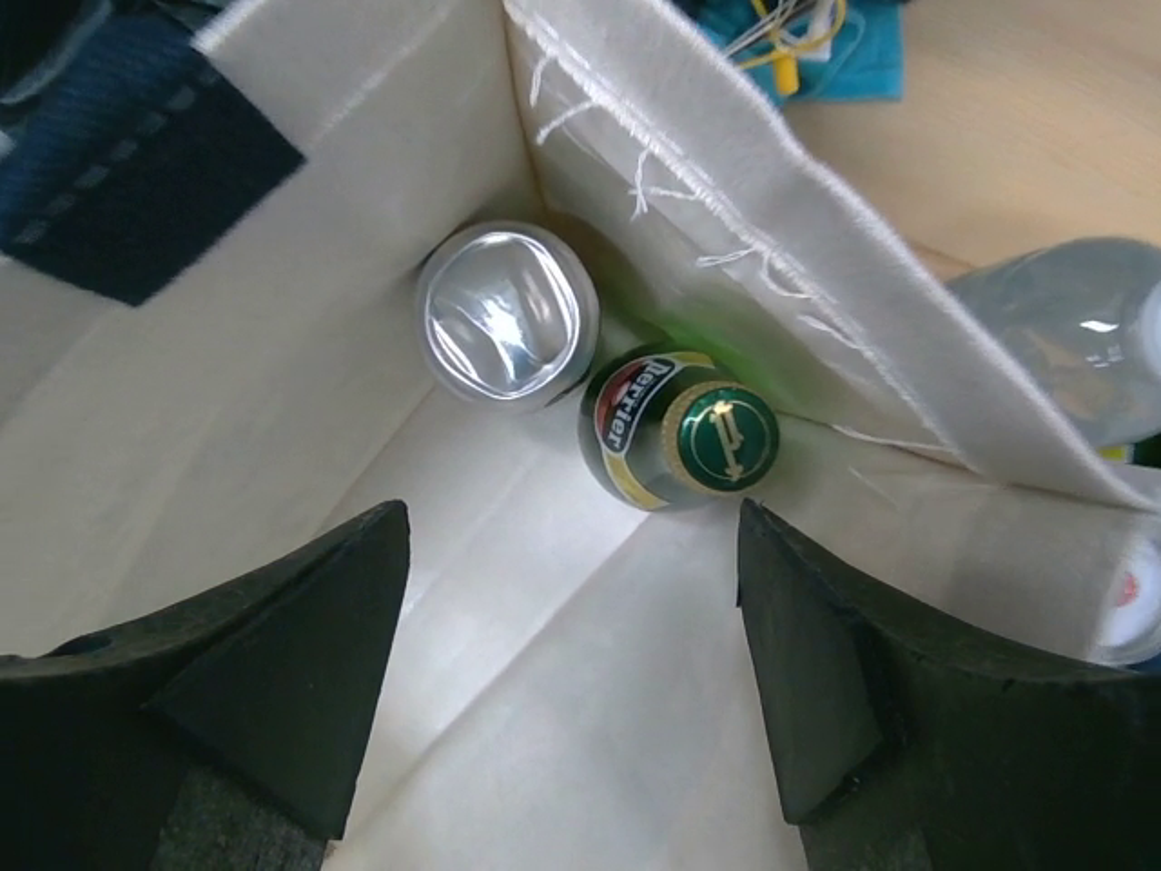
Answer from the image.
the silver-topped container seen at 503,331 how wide 5.2 cm
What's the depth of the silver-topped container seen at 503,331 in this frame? 20.3 cm
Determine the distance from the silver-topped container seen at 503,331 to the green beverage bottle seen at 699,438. 6.9 cm
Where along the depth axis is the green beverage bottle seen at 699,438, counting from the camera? 16.8 cm
